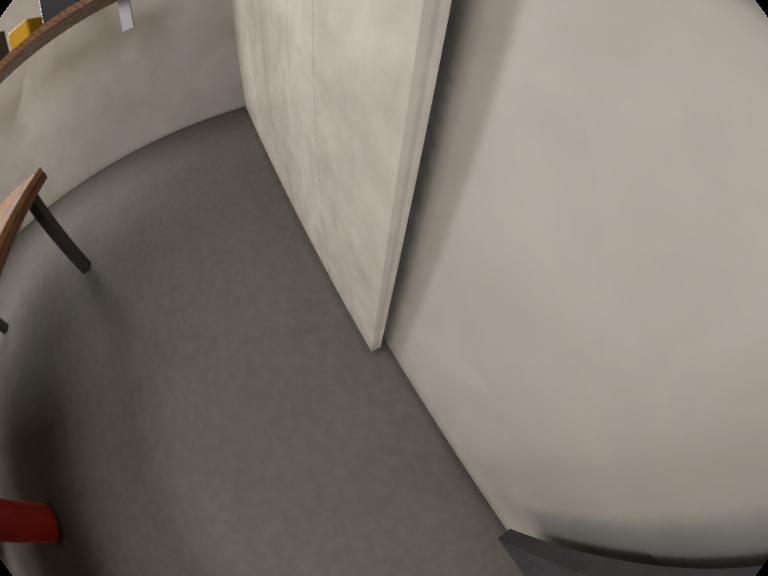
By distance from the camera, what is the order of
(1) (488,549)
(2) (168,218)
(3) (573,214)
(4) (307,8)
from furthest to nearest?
(2) (168,218) > (1) (488,549) > (4) (307,8) > (3) (573,214)

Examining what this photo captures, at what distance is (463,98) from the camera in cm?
31.2

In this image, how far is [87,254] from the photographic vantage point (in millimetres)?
1168

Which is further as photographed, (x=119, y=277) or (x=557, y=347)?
(x=119, y=277)

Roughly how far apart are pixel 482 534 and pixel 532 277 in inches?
38.70

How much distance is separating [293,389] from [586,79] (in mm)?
1108

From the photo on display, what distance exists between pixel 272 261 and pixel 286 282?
0.147 metres

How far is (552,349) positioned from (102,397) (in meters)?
1.656

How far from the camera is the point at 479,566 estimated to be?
0.626m

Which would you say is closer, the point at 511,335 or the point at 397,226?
the point at 511,335

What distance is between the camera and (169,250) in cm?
124.3

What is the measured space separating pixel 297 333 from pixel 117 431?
0.986 meters

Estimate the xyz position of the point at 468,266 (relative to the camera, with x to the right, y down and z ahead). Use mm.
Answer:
(143, -36, 465)

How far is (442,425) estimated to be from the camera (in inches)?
35.11

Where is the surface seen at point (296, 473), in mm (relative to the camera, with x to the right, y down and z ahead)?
(-300, 636, 796)

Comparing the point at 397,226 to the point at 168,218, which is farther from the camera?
the point at 168,218

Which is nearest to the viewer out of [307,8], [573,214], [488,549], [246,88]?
[573,214]

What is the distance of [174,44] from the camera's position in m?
1.345

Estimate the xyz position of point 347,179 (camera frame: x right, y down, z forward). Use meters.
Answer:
(-0.083, -0.246, 0.607)

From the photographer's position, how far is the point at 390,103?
1.136ft

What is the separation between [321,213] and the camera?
94.3 centimetres

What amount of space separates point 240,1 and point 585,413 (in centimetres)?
253.1

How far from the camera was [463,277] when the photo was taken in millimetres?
490
